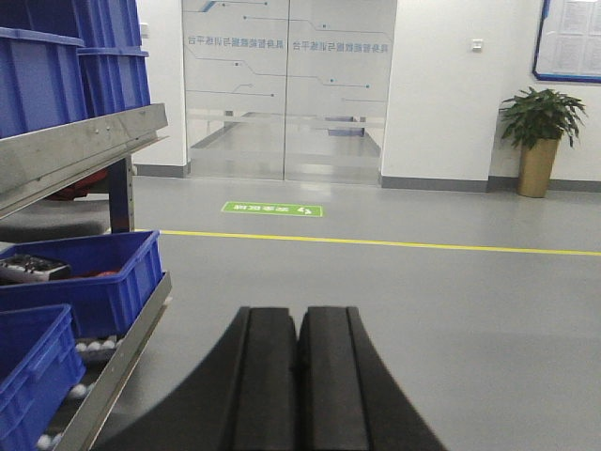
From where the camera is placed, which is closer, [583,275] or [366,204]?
[583,275]

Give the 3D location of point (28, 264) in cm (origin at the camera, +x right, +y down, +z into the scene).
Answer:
(-75.5, 17.0, 135.8)

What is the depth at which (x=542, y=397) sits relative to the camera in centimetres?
153.4

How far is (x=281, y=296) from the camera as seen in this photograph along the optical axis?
83.59 inches

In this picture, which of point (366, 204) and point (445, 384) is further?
point (366, 204)

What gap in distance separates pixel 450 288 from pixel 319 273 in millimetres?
642

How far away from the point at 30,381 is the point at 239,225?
2.188 m

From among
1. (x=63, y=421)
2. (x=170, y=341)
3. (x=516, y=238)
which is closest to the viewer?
(x=63, y=421)

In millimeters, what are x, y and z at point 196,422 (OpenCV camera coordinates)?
(-16, 37, 79)

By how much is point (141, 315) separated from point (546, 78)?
4.153m

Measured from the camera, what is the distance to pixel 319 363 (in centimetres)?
9.7

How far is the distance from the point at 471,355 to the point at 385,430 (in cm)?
187.1

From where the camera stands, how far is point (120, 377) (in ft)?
3.668

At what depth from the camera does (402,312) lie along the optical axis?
2.031 metres

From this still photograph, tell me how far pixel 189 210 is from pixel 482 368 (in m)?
2.220

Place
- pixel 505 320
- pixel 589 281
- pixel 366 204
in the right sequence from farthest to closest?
pixel 366 204, pixel 589 281, pixel 505 320

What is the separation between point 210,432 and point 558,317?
2356 mm

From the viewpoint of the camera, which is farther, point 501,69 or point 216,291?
point 501,69

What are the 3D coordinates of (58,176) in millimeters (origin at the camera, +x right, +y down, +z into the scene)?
(-399, -52, 810)

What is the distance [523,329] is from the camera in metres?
1.936

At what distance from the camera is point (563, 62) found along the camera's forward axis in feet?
13.374

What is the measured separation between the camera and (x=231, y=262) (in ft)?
8.097

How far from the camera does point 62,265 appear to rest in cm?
138.9
